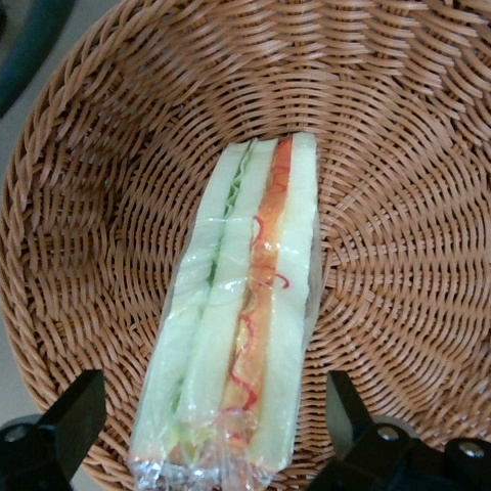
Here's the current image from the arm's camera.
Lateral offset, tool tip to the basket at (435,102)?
11 centimeters to the right
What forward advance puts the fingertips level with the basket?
around 6 centimeters
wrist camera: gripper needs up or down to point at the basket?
up
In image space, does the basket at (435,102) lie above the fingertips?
yes
